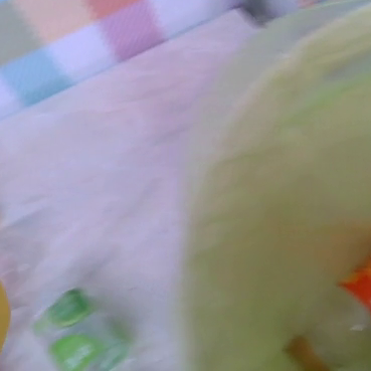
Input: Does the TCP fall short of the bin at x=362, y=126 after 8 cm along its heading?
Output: Yes.
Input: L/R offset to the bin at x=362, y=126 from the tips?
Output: Right by 98 mm.
